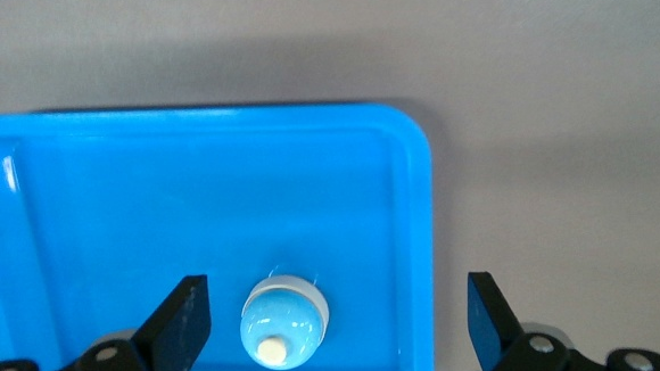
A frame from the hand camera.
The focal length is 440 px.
Question: How far should the jaws open to grab the bell at (282, 326)? Roughly is fine. Tell me briefly.
Answer: roughly 61 millimeters

